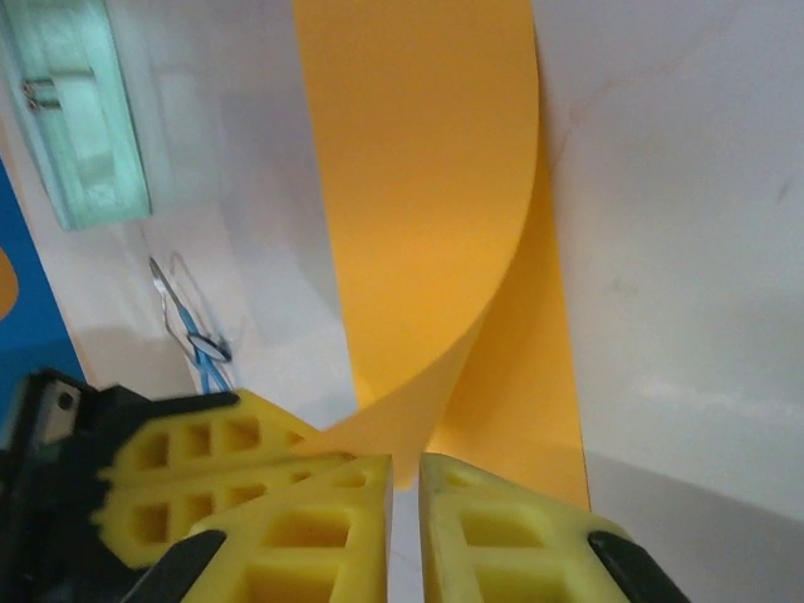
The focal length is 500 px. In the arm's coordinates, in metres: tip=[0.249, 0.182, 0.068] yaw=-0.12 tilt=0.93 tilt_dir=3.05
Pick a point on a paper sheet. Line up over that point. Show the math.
Paper sheet: at (422, 87)
Where the gripper would land: (589, 370)
Gap right in the image ≈ -0.067 m
Gap up in the image ≈ 0.061 m
Image right, in the arm's axes = (cos(yaw), sin(yaw)) = (cos(-0.12), sin(-0.12)) = (0.993, -0.120)
Image up, in the arm's axes = (-sin(yaw), cos(yaw)) = (0.120, 0.993)
Move = gap right × image right + gap up × image up = -0.067 × (0.993, -0.120) + 0.061 × (0.120, 0.993) = (-0.059, 0.069) m
Goal = tip + move = (0.249, 0.182) + (-0.059, 0.069) = (0.190, 0.251) m
Length of the move = √((-0.059)² + 0.069²) = 0.091 m
Lined up before moving (within 0.02 m)? 0.091 ≥ 0.02, so no
